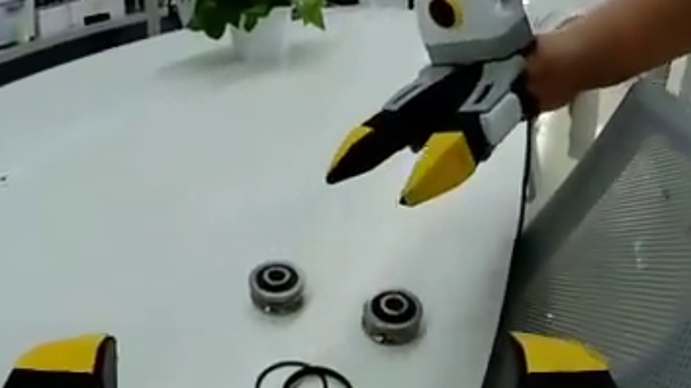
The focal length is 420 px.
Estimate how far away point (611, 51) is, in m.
0.272
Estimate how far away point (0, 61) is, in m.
1.645
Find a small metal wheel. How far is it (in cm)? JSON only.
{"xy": [276, 283], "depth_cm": 28.9}
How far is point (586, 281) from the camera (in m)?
0.258
